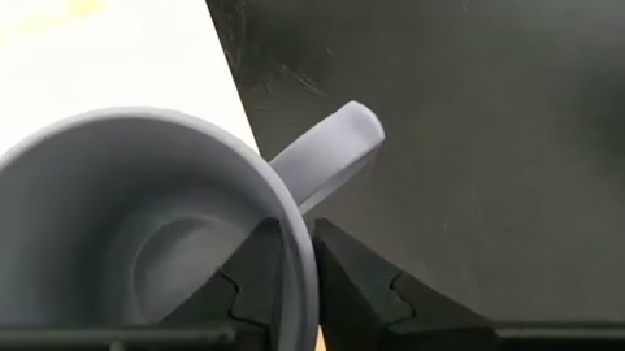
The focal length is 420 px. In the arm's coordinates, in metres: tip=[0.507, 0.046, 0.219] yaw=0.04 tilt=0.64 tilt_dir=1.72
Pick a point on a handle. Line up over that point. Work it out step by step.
Handle: pixel (330, 151)
Going straight down, the gripper lands at: (297, 272)
Error right in the picture ≈ 0.009 m
Error up in the picture ≈ 0.023 m
Picture right, in the arm's axes = (cos(yaw), sin(yaw)) = (cos(0.04), sin(0.04)) = (0.999, 0.040)
Picture up, in the arm's axes = (-sin(yaw), cos(yaw)) = (-0.040, 0.999)
Move = error right · picture right + error up · picture up = 0.009 · (0.999, 0.040) + 0.023 · (-0.040, 0.999) = (0.008, 0.023) m
Target = tip + move = (0.507, 0.046) + (0.008, 0.023) = (0.515, 0.069) m
Distance to move = √(0.008² + 0.023²) = 0.024 m
Lined up to begin with (within 0.02 m)? 0.024 ≥ 0.02, so no
